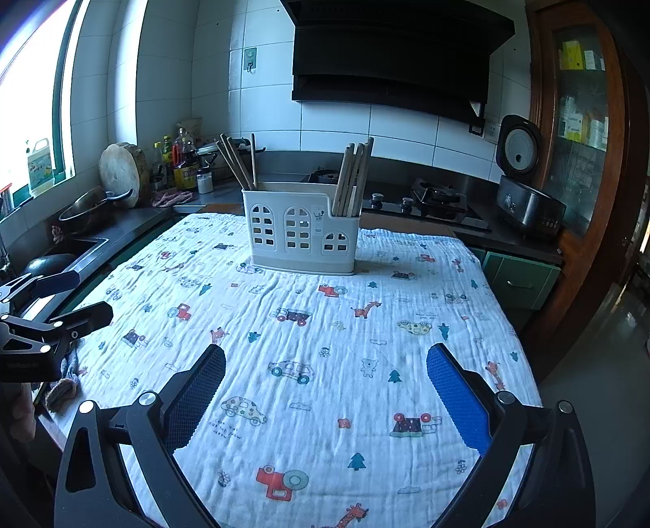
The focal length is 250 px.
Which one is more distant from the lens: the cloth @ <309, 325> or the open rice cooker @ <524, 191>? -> The open rice cooker.
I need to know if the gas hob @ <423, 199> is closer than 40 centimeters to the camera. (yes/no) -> No.
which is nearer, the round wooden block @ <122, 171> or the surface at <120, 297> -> The surface at <120, 297>.
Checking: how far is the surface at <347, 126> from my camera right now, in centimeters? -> 104.0 centimeters.
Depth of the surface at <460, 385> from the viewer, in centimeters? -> 7.7 centimeters.
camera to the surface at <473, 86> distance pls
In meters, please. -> 0.723 meters.
